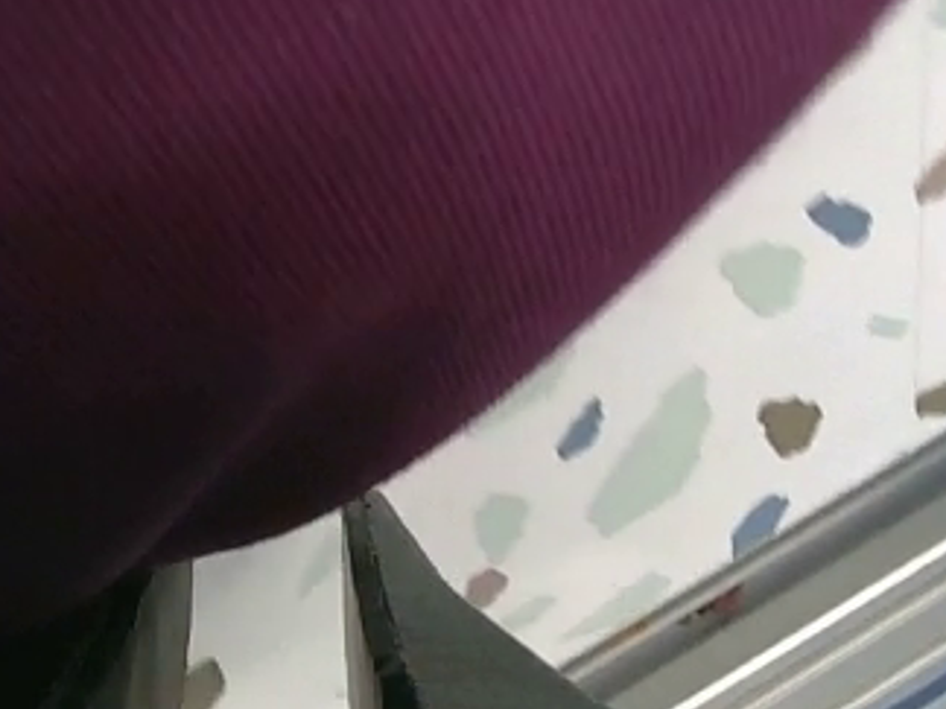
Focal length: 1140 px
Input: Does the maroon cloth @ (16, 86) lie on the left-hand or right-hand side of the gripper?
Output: Left
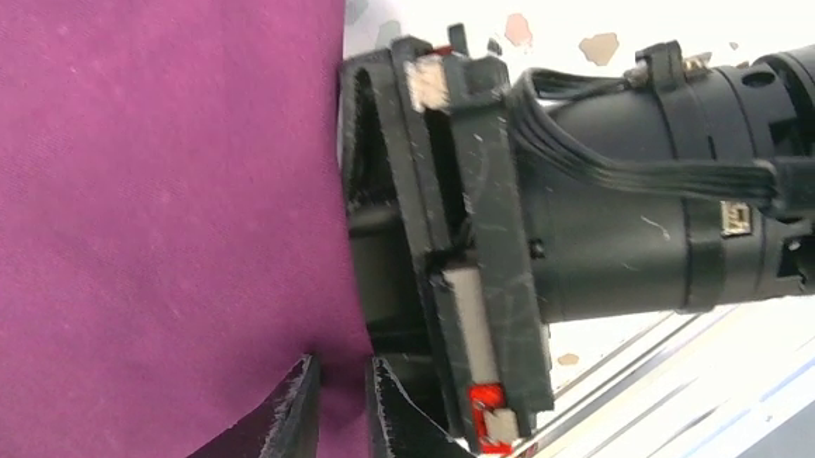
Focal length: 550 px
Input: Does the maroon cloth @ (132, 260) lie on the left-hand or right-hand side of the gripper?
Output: Left
